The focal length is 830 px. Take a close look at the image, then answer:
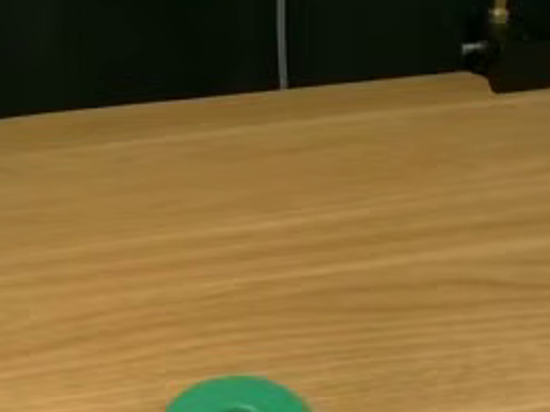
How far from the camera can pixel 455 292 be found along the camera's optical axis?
1.279ft

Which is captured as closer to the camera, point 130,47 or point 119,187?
point 119,187

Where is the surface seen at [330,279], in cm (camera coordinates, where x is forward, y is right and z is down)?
(40.0, 2.5, 3.5)

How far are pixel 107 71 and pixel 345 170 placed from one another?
0.278 meters

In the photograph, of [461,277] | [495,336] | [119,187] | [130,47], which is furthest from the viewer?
[130,47]

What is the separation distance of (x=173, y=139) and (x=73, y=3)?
0.189 meters

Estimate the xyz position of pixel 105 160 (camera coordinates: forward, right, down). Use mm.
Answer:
(522, -109, -29)

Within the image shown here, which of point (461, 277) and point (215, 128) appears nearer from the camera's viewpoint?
point (461, 277)

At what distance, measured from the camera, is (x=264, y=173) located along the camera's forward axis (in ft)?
1.645

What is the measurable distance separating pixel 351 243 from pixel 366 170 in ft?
0.277

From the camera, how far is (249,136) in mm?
546

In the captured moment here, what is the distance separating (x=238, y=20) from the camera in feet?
2.273

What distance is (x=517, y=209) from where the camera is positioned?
0.456 meters

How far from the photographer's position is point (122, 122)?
1.885 feet

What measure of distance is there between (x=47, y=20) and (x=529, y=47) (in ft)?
1.193

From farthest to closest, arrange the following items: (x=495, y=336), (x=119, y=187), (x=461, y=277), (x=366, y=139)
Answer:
(x=366, y=139) → (x=119, y=187) → (x=461, y=277) → (x=495, y=336)

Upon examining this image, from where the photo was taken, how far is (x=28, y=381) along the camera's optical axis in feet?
1.099

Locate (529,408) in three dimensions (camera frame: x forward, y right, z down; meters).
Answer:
(0.321, 0.094, 0.076)

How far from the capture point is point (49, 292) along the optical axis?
0.393 m

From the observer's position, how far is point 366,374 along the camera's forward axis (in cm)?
33.8

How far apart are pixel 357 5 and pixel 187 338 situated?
42.5cm

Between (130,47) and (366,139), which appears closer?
(366,139)

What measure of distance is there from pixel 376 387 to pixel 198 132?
270 mm
